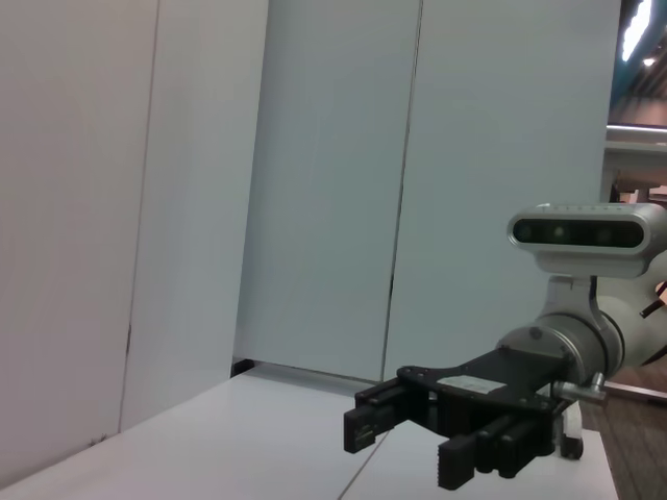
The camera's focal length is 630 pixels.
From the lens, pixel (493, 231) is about ninety-six centimetres away.
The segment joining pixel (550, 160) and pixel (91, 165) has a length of sixty-two centimetres.
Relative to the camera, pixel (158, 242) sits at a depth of eighty-five centimetres.
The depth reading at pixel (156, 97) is eighty-two centimetres.
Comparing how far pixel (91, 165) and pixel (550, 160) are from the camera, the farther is pixel (550, 160).
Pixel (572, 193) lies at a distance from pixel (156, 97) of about fifty-nine centimetres.
